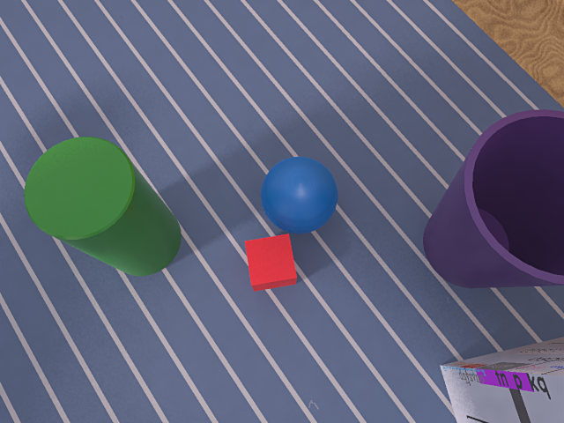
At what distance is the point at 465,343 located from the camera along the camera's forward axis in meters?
0.23

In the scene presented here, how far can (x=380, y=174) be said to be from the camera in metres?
0.26

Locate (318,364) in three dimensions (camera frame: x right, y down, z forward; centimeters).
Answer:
(1.8, 7.7, 22.4)

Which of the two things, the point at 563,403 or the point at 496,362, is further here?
the point at 496,362

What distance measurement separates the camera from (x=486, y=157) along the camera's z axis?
0.639 ft

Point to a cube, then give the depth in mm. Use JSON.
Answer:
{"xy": [270, 263], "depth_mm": 217}

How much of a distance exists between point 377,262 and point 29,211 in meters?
0.17

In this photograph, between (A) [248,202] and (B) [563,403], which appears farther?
(A) [248,202]

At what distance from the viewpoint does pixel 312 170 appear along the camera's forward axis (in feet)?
0.70

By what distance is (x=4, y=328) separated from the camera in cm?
22.9

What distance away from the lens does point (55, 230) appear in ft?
0.52

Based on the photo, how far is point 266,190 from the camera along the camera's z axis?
219 millimetres

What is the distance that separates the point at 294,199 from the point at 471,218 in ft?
0.26

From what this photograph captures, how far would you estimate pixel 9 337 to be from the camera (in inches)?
8.97

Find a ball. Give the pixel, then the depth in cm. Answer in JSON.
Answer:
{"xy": [299, 195], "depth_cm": 21.0}

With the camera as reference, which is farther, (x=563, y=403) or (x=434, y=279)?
(x=434, y=279)

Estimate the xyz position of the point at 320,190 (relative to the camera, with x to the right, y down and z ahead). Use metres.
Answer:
(0.018, -0.010, 0.212)

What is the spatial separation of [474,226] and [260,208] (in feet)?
0.39

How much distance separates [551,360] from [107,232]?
16.6 centimetres
